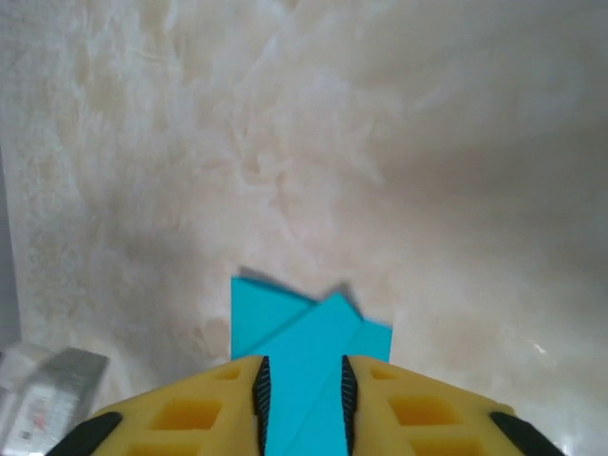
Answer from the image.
Depth-wise, along the approach, the folded paper located at column 304, row 328 lies in front of the fingers by 7cm.
